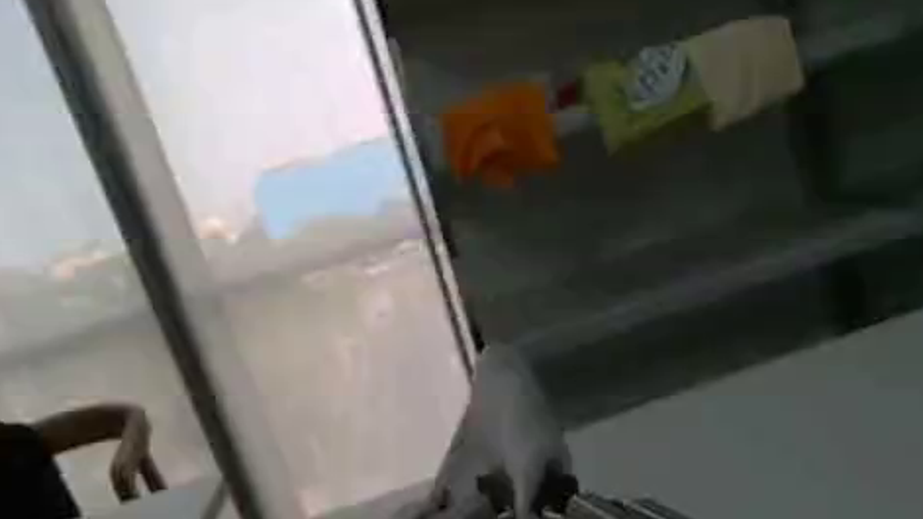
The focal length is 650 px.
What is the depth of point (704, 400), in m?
0.612
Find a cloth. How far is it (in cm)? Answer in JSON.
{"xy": [496, 128], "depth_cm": 107.0}
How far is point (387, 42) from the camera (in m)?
0.946
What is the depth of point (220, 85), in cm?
157.6
